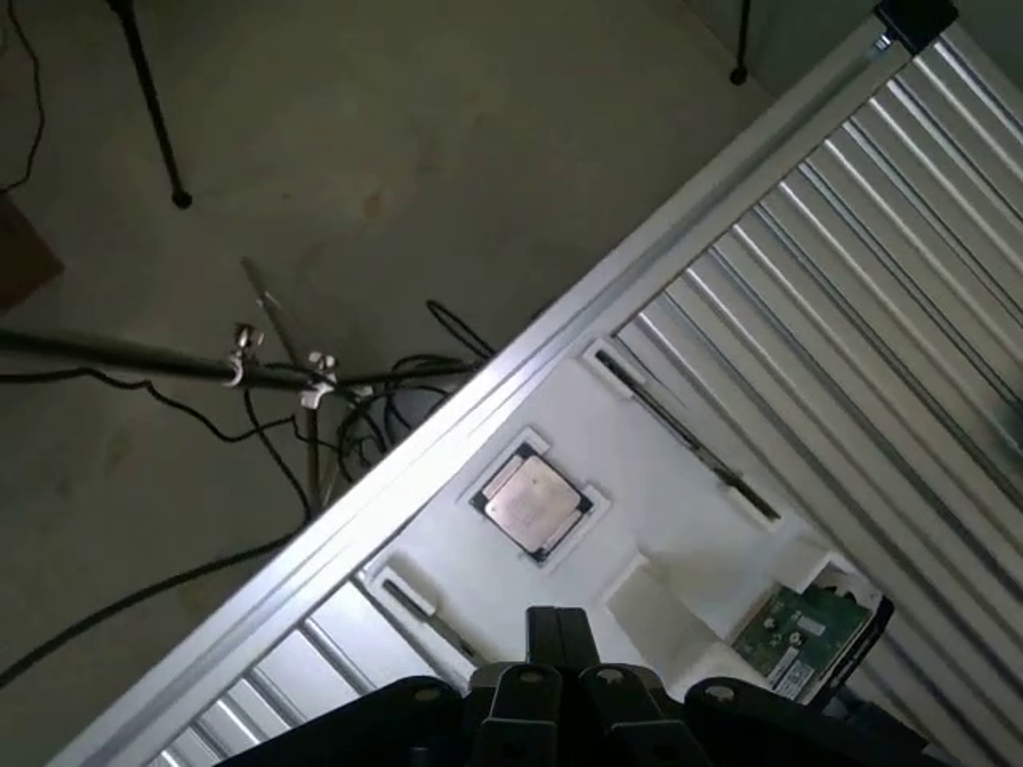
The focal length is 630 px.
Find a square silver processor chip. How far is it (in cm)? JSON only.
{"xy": [534, 504], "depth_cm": 33.9}
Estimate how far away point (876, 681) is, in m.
0.368
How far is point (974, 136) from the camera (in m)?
0.385
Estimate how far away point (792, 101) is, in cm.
37.9
